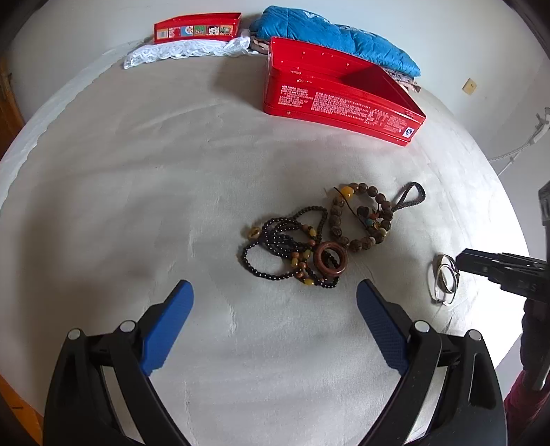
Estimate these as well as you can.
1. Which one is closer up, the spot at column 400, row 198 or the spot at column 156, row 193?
The spot at column 156, row 193.
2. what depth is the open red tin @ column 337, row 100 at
Around 9.4 inches.
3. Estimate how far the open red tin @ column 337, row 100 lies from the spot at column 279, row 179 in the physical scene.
Around 5.7 inches.
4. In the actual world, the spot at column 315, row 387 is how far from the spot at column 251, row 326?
Around 2.7 inches.
